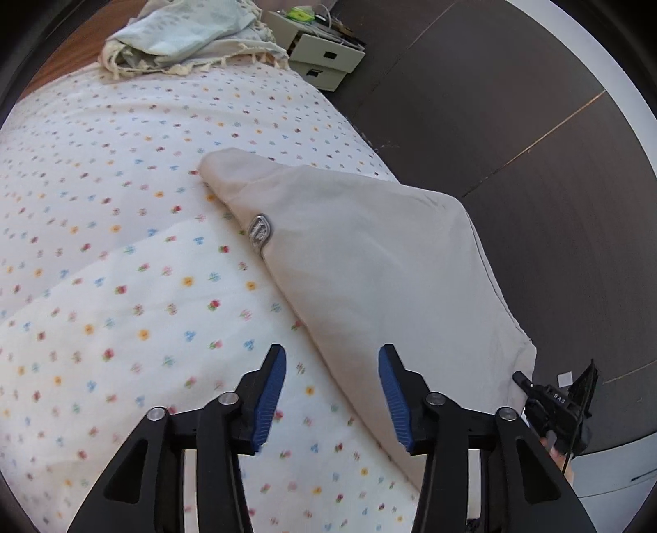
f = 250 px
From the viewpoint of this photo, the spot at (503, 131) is 26 inches away.
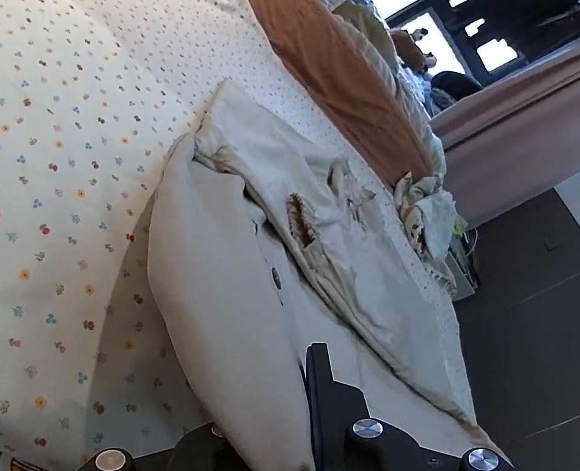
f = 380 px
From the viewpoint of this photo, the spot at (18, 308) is 7 inches away.
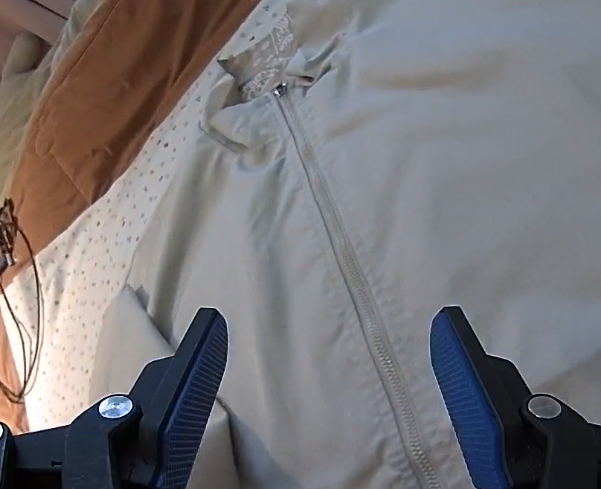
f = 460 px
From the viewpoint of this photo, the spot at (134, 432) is 3 inches away.
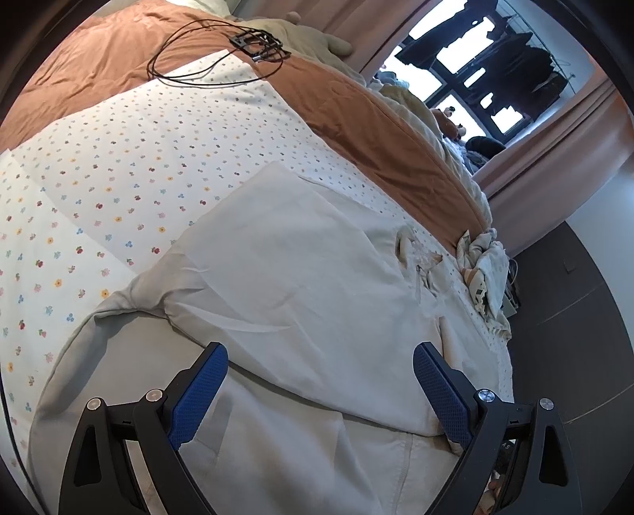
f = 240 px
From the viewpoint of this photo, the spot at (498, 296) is 24 inches away.
